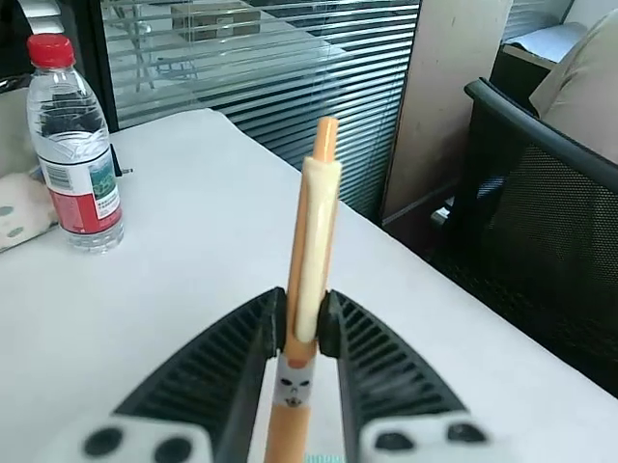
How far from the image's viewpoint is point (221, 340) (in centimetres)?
10.7

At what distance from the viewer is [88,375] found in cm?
38.2

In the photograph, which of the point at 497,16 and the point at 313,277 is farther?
the point at 497,16

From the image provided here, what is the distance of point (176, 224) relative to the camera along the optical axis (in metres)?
0.535

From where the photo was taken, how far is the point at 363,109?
3.752 feet

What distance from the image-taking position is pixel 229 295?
1.537 feet

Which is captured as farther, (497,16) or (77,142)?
(497,16)

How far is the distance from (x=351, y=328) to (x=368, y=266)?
422 millimetres

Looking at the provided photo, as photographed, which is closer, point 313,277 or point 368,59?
point 313,277

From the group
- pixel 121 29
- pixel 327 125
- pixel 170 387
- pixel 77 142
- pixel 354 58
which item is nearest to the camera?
pixel 170 387

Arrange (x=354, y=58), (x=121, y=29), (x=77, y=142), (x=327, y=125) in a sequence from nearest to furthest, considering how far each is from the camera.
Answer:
(x=327, y=125)
(x=77, y=142)
(x=121, y=29)
(x=354, y=58)

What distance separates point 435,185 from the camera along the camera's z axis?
53.81 inches

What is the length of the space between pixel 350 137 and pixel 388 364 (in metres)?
1.104

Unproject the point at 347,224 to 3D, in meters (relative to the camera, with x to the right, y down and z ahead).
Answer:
(0.037, -0.010, 0.587)

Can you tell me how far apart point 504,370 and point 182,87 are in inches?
26.69

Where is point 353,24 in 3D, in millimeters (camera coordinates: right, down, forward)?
(75, -459, 966)

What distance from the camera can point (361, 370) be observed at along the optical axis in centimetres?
10.0

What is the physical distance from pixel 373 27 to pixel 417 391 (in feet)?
3.441

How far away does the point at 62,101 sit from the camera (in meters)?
0.379

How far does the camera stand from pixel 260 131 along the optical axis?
0.953 m

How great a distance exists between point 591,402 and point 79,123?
0.565 m

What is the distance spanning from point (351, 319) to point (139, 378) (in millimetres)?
332

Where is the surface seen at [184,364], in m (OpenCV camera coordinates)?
(-0.030, 0.030, 0.097)
